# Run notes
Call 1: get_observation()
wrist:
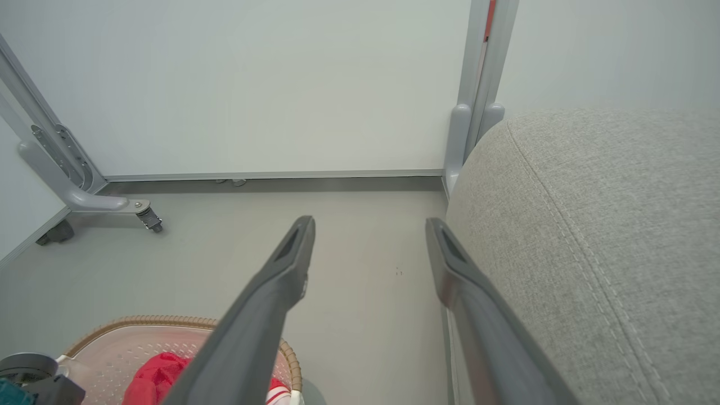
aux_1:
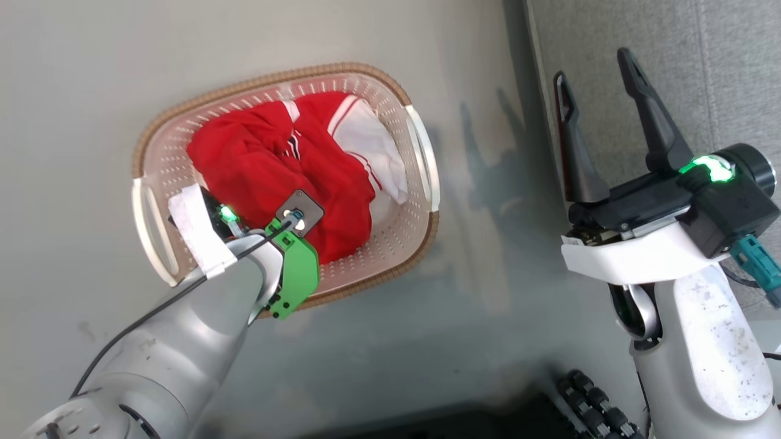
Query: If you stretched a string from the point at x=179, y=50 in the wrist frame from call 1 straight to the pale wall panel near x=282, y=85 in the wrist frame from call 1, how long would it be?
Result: 20.8 centimetres
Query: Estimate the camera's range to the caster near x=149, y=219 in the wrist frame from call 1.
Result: 63.7 centimetres
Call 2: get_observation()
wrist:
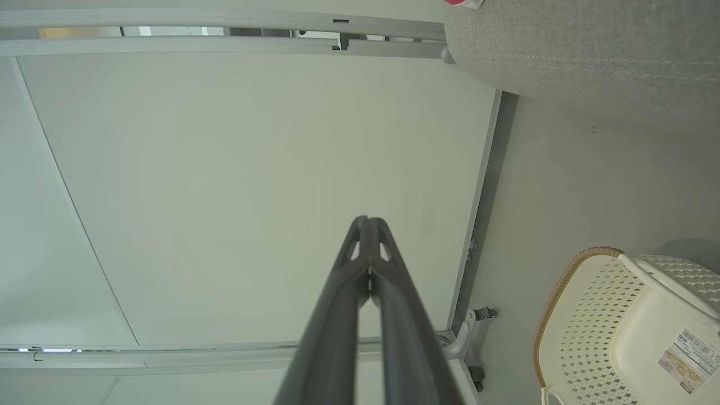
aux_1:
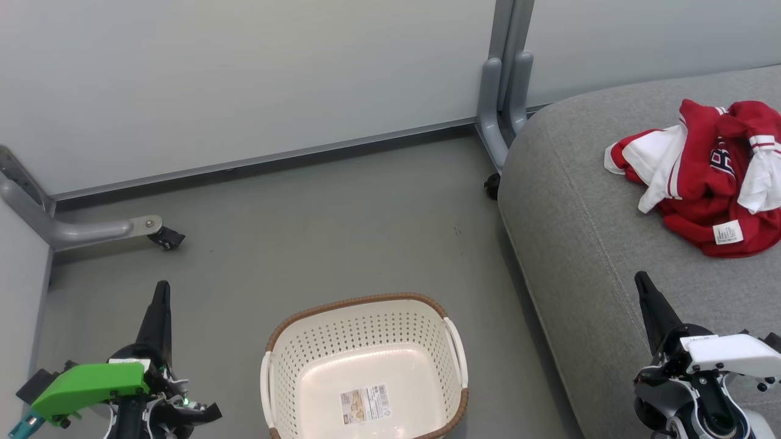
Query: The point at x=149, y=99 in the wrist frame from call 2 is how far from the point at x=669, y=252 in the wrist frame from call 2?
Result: 106.4 centimetres
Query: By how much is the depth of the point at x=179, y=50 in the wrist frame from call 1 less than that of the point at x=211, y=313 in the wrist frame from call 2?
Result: 42.8 centimetres
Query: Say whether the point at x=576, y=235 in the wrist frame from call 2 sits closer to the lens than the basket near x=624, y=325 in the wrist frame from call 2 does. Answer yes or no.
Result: no
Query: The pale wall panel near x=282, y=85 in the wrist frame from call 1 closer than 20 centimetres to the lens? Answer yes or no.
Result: no
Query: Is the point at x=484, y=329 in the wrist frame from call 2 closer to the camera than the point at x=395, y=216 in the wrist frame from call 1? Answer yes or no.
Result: no
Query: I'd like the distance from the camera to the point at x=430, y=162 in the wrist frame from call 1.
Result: 65.4 centimetres
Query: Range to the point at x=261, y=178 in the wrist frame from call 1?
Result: 71.3 centimetres
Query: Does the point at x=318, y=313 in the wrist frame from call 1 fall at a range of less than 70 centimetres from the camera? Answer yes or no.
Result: yes
